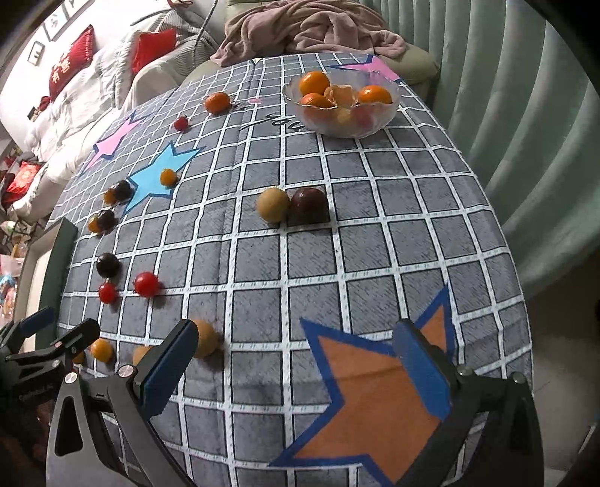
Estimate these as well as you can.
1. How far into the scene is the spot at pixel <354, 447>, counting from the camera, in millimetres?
~102 millimeters
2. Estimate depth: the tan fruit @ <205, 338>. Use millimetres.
~130 millimeters
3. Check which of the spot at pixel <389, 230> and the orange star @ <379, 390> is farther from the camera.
The spot at pixel <389, 230>
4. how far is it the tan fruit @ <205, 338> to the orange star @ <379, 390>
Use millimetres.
~112 millimeters
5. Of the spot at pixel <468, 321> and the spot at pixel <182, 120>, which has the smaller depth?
The spot at pixel <468, 321>
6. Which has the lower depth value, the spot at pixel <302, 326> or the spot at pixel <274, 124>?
The spot at pixel <302, 326>
